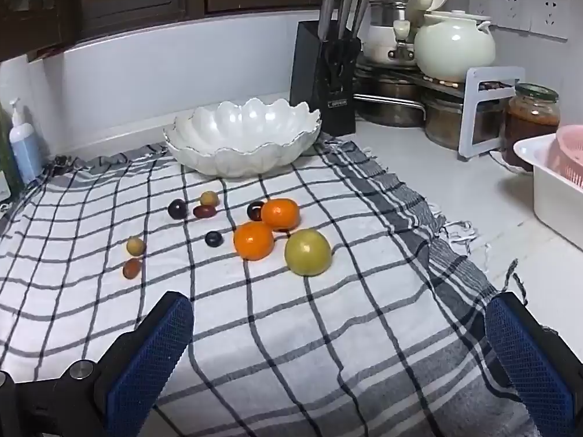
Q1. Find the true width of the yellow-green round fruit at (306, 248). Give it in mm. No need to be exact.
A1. 47

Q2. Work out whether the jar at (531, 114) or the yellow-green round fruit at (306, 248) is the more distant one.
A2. jar

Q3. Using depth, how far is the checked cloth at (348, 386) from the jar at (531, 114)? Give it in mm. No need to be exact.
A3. 517

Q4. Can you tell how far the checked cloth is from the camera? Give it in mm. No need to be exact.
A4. 254

